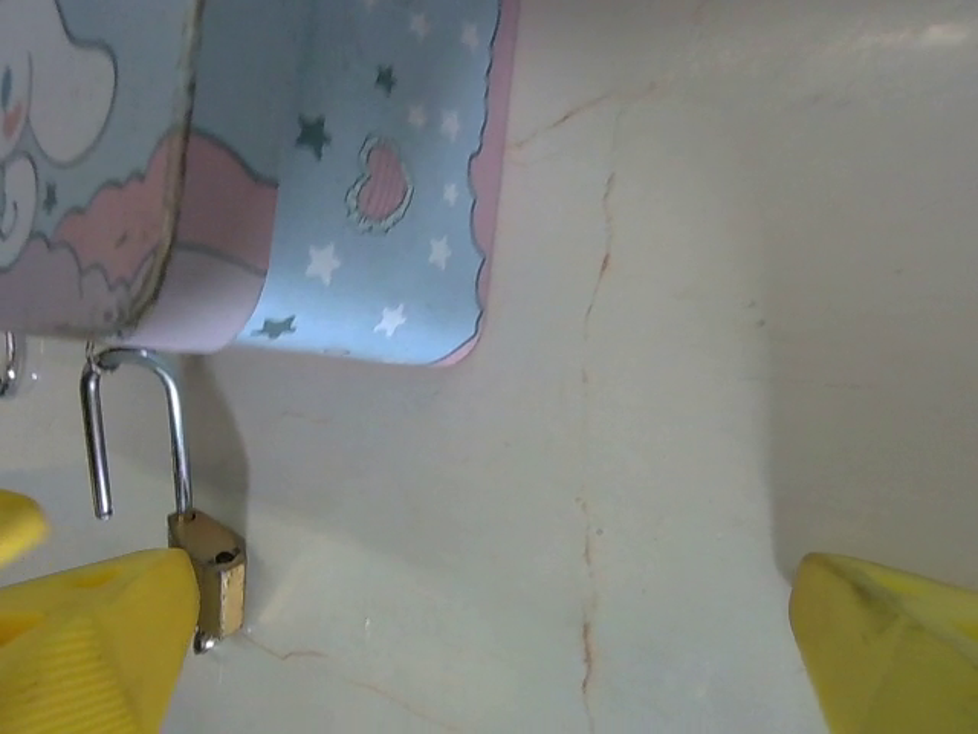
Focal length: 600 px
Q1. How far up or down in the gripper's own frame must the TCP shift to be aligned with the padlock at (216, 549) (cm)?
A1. 4.7 cm down.

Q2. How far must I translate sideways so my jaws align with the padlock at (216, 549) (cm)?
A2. 7.7 cm to the left.

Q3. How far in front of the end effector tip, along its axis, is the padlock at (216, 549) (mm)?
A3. 56 mm.

